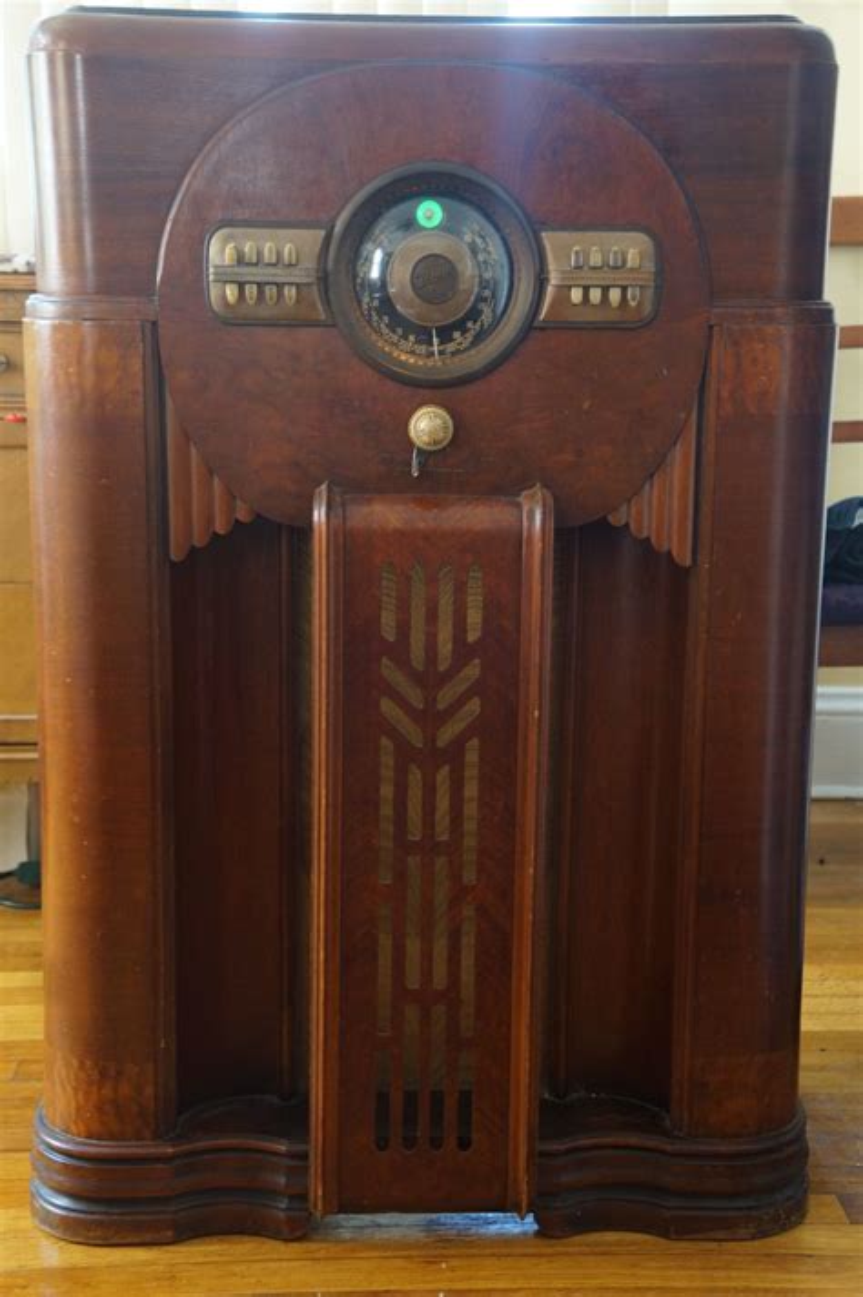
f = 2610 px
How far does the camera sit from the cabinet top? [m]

2.16 m

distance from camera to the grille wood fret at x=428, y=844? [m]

2.23 m

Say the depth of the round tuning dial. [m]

2.17 m

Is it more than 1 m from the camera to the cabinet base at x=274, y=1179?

yes

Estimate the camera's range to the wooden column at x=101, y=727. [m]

2.25 m

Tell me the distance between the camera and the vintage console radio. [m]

2.19 m

